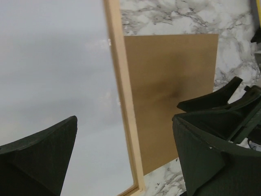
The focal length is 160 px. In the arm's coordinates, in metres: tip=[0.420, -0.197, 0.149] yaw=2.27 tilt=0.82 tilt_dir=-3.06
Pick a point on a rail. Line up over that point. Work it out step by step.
Rail: pixel (124, 122)
Going straight down, the gripper lands at: (84, 95)
Gap right in the picture: about 0.075 m
Gap up in the picture: about -0.062 m
Picture right, in the arm's axes = (cos(yaw), sin(yaw)) = (cos(2.27), sin(2.27)) = (-0.644, 0.765)
Picture up, in the arm's axes = (-sin(yaw), cos(yaw)) = (-0.765, -0.644)
Move = gap right * picture right + gap up * picture up = 0.075 * (-0.644, 0.765) + (-0.062) * (-0.765, -0.644) = (-0.001, 0.097) m
New position = tip + move = (0.420, -0.197) + (-0.001, 0.097) = (0.419, -0.100) m
Length of the move = sqrt((-0.001)^2 + 0.097^2) = 0.097 m
Lined up before the move (within 0.02 m)? 0.097 >= 0.02, so no
